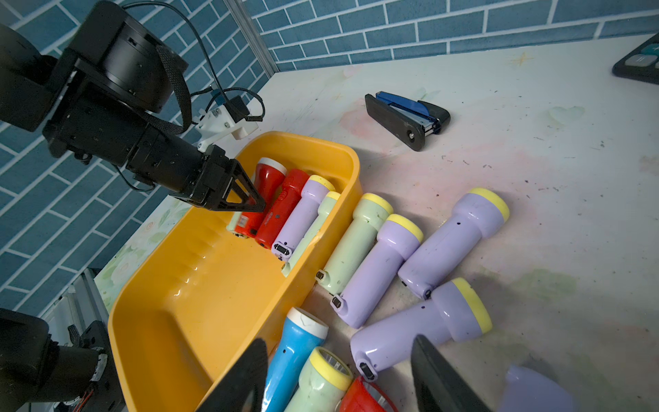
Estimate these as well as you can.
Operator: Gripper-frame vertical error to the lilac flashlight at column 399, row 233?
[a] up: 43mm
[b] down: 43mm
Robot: [b]
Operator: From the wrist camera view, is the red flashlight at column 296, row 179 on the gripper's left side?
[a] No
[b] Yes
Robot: [b]
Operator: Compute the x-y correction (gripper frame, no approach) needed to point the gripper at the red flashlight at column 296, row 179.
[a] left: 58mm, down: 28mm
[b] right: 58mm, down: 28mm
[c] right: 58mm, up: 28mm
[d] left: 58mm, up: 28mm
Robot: [a]
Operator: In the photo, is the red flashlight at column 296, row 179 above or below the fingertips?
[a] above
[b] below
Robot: [a]
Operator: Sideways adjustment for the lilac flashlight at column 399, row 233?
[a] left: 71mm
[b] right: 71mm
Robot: [b]
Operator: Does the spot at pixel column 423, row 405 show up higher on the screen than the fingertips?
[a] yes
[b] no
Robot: [b]
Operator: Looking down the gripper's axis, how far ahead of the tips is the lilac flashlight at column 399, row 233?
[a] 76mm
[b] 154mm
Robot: [b]
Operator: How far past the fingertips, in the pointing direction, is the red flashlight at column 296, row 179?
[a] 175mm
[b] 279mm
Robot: [b]
